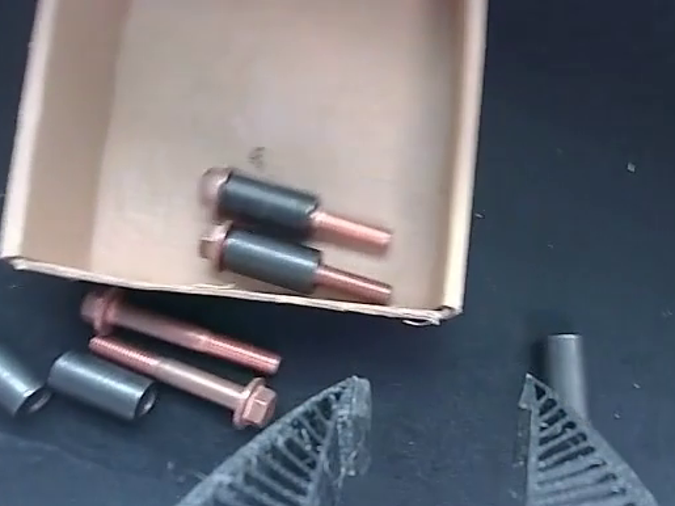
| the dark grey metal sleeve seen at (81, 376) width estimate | 0.018 m. |
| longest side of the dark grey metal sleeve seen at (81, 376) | 0.041 m. |
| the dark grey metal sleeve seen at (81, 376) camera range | 0.238 m. |
